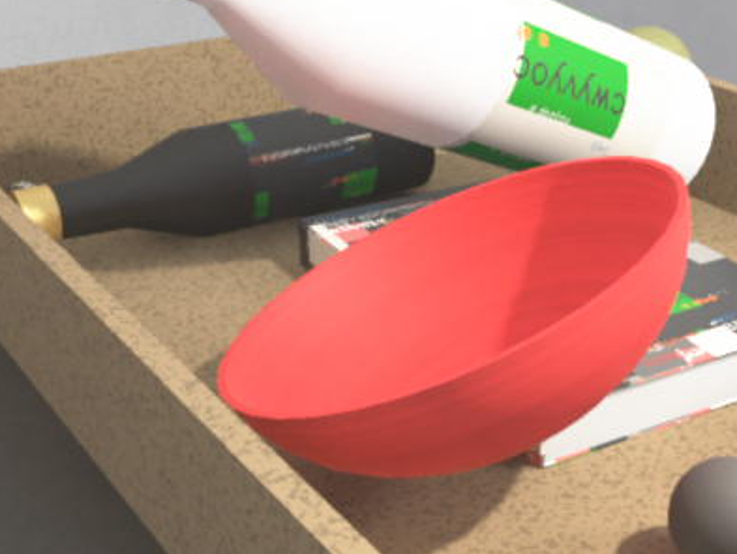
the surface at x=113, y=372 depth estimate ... 46.0 centimeters
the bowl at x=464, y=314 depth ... 52.7 centimeters
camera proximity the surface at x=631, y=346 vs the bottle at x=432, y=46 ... the surface at x=631, y=346
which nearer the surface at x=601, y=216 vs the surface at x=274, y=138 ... the surface at x=601, y=216
